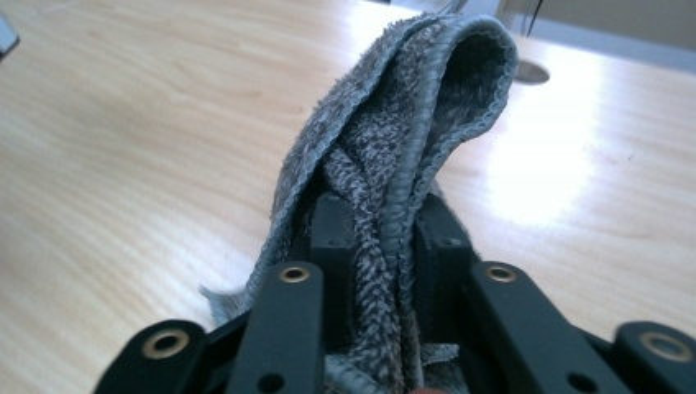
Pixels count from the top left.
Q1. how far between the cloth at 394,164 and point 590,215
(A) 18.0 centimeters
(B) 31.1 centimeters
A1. A

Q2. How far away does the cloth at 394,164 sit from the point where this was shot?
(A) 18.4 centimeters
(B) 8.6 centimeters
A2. B

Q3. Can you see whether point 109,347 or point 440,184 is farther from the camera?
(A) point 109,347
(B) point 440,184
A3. B

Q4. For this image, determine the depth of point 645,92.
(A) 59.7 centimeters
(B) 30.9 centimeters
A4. B

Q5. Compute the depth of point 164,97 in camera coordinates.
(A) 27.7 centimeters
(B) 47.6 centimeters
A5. A

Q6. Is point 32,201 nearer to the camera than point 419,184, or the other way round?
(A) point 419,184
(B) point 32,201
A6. A

